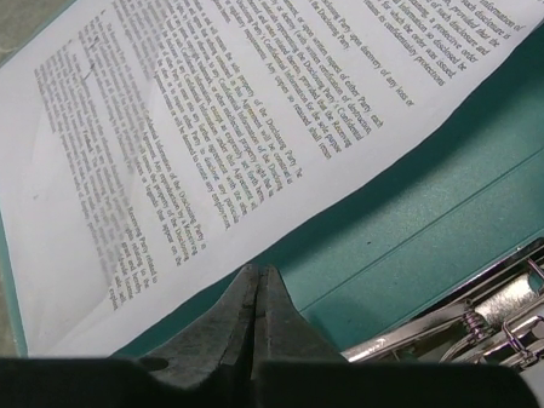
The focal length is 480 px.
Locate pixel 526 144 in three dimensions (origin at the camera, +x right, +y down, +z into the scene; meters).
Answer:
(0.082, -0.019, 0.153)

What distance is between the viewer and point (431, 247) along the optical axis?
155mm

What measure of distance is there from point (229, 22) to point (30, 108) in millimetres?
128

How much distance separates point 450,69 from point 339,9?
2.25 inches

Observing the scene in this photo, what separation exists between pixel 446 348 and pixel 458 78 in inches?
3.66

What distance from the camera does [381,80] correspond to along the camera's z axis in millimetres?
180

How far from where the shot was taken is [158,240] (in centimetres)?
20.3

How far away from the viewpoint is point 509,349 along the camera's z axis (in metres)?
0.135

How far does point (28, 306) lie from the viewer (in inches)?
8.73

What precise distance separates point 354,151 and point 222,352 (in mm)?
112

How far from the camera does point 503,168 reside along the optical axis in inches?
6.05

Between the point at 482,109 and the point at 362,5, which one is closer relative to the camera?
the point at 482,109

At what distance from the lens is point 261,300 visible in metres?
0.111

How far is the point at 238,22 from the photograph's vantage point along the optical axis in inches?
8.68

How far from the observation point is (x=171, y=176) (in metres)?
0.208

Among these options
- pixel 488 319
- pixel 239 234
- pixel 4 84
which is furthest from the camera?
pixel 4 84

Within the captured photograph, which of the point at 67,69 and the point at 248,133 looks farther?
the point at 67,69

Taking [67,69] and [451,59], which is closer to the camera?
[451,59]

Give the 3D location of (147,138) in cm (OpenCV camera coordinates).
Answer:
(-5.8, -3.0, 22.2)

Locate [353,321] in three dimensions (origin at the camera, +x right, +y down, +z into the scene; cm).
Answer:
(2.7, 3.9, 15.8)

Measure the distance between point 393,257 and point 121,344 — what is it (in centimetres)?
11.4

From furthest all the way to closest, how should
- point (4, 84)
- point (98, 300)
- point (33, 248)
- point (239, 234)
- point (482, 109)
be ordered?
1. point (4, 84)
2. point (33, 248)
3. point (98, 300)
4. point (239, 234)
5. point (482, 109)

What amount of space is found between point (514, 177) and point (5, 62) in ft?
0.954
